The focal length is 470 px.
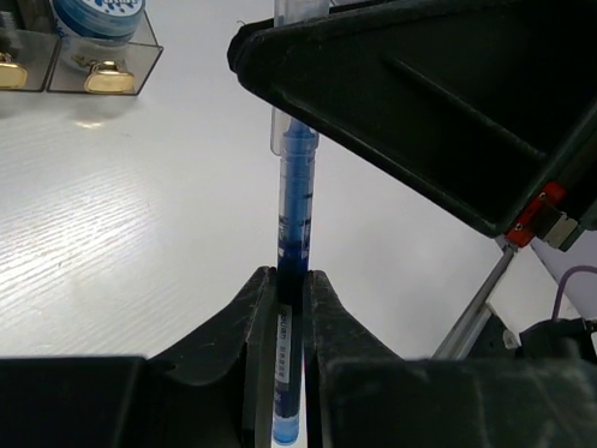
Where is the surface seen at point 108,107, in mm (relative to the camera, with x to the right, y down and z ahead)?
(-166, -102, 413)

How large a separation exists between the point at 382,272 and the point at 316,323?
441mm

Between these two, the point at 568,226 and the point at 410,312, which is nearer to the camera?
the point at 568,226

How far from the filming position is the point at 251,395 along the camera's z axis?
0.073 m

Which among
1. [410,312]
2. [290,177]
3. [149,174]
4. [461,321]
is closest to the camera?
[290,177]

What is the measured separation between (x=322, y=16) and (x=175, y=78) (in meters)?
0.389

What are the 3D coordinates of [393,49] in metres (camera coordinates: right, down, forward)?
(0.023, -0.043, 0.115)

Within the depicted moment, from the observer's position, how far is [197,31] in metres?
0.517

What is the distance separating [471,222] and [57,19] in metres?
0.379

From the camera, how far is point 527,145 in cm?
12.2

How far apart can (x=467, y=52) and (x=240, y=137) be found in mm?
388

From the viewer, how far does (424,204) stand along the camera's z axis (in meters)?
0.630

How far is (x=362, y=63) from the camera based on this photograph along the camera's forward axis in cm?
11.5

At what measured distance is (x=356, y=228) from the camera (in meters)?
0.531

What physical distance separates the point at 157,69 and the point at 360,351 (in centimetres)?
44.5

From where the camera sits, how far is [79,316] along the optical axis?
329mm

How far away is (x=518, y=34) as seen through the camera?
0.114 m

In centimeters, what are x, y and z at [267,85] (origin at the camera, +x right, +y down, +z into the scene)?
(-0.8, -3.4, 11.5)

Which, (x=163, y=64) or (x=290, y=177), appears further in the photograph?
(x=163, y=64)

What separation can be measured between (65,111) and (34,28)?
0.220ft

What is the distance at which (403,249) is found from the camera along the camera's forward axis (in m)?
0.563

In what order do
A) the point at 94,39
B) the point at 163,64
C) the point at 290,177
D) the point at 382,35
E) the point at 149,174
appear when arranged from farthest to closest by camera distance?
the point at 163,64, the point at 149,174, the point at 94,39, the point at 290,177, the point at 382,35
